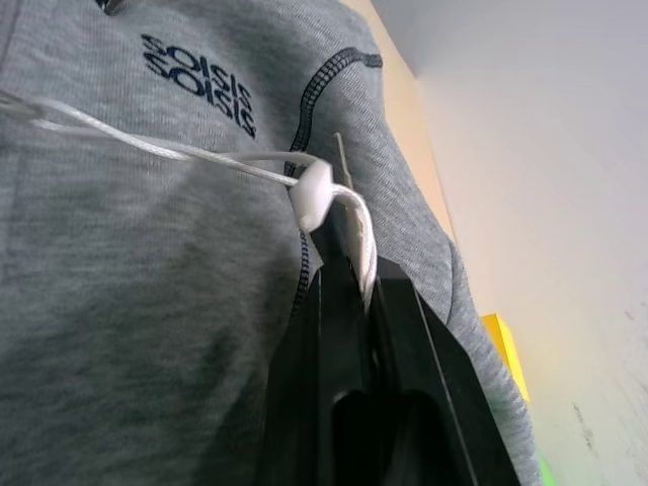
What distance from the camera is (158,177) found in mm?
95

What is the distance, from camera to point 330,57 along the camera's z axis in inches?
5.59

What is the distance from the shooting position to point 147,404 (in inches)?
2.94

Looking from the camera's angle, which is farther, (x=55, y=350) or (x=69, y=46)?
(x=69, y=46)

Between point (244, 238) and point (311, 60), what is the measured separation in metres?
0.076

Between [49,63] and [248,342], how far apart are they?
3.12 inches

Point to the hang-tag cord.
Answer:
(153, 145)

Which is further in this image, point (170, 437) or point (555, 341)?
point (555, 341)

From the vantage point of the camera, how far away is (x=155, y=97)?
109 mm

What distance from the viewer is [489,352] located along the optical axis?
0.391 feet

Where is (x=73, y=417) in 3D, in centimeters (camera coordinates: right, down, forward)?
(-4.3, 3.1, 6.9)

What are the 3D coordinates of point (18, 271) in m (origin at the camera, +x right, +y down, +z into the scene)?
(-0.055, 0.005, 0.072)

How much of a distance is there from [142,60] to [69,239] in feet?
0.203

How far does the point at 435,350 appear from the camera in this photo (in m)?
0.066

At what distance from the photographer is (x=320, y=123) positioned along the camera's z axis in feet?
0.470

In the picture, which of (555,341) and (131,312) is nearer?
(131,312)

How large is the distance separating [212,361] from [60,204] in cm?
4.5

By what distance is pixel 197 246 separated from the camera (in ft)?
0.309
